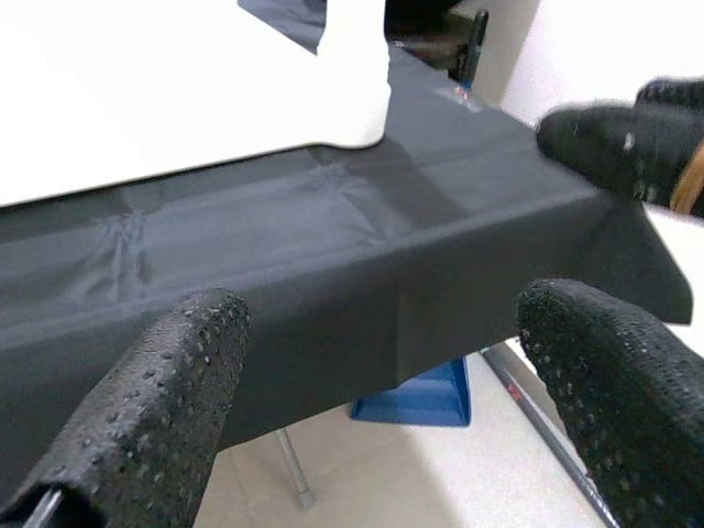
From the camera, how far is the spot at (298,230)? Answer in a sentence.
Relative to the camera, the spot at (298,230) sits at a depth of 27.8 cm.
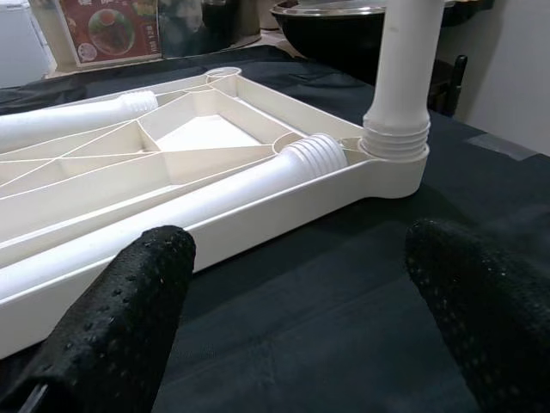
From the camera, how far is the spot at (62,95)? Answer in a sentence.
Relative to the camera, the spot at (62,95) sits at a depth of 52.0 cm.
